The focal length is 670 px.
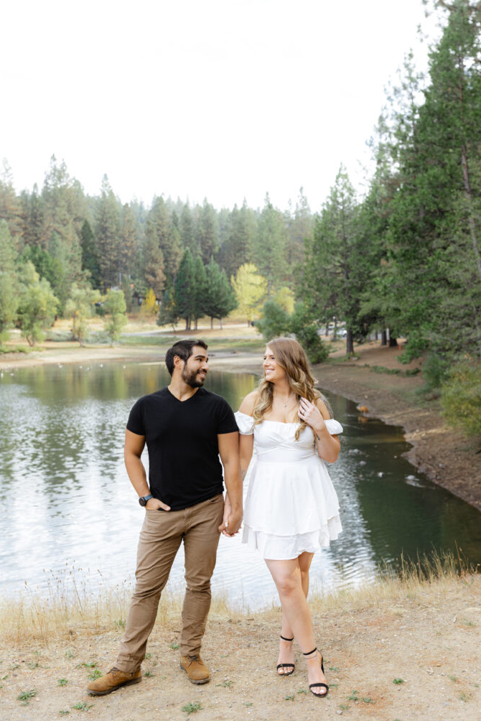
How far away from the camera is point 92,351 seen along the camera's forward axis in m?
68.0

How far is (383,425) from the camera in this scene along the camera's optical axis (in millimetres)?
26013

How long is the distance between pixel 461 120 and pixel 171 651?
64.1 ft

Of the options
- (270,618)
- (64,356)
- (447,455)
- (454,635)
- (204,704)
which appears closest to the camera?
(204,704)

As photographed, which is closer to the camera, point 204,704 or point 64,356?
point 204,704

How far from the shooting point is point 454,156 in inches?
830

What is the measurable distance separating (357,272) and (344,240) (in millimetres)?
2357

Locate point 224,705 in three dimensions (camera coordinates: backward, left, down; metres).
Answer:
(-4.36, 0.10, 2.24)

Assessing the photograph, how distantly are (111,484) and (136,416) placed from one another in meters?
14.6

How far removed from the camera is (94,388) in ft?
137

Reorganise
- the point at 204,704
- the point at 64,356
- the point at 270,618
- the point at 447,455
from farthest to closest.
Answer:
the point at 64,356
the point at 447,455
the point at 270,618
the point at 204,704

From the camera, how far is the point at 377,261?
42027mm

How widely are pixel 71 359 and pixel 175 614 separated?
58.0m

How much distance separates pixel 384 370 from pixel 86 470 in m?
22.1

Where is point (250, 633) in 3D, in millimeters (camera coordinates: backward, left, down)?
(-5926, -86, 2405)

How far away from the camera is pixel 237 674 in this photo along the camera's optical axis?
4844mm

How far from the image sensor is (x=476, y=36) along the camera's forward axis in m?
21.1

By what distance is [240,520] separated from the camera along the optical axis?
463cm

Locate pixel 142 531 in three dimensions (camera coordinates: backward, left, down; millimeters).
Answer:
(-4754, 694, 1213)

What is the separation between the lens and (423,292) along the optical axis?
2267 centimetres

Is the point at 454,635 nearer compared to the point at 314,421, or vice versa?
the point at 314,421

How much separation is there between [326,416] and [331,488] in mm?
509

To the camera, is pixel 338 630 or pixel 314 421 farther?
pixel 338 630
